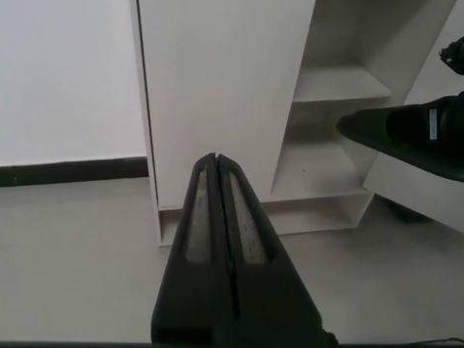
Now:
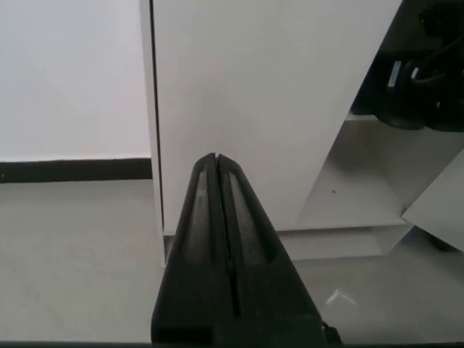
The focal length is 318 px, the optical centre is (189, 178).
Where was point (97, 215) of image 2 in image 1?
[100, 207]
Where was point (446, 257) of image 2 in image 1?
[407, 226]
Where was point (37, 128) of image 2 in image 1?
[47, 133]
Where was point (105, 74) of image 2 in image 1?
[105, 83]
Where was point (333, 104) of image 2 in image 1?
[282, 84]
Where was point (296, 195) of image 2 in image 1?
[266, 166]
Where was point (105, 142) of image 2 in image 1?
[106, 143]
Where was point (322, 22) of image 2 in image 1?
[264, 22]
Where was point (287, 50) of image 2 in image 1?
[242, 43]
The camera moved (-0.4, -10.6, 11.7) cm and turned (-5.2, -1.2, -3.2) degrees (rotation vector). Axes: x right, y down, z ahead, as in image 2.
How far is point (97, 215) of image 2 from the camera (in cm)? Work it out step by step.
Same point in image 1: (100, 207)
Lens distortion: small
With the camera's turn undone = (100, 207) rotated by (5.2, 1.2, 3.2) degrees = (107, 173)
Parallax in y = 173 - 215 = -42 px
Pixels from centre = 173 - 178 = -5 px
Depth = (focal length × move down - pixels from centre × move ahead) / parallax = (318 × (-10.6) - (-5) × 11.7) / (-42) = (-3370.8 - (-58.5)) / (-42) = -3312.3 / (-42) = 78.9 cm
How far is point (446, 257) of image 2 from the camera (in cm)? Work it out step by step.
Same point in image 1: (407, 226)
Lens distortion: too large to triangulate
Estimated depth ≈ 77.0 cm
